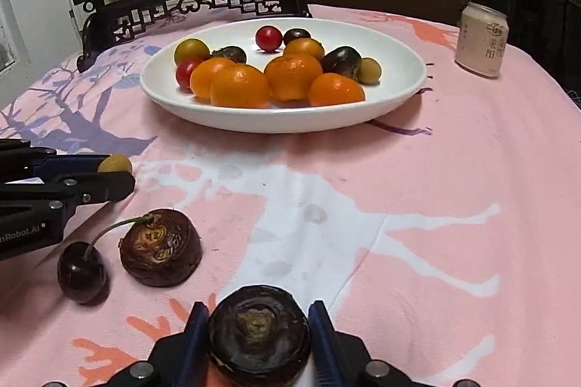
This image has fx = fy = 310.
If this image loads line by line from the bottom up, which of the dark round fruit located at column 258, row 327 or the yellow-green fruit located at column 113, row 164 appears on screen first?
The dark round fruit.

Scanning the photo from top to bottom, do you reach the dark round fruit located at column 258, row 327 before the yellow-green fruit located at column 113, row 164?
No.

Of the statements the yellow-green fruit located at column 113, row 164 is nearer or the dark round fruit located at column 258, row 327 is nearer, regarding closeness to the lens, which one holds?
The dark round fruit is nearer.

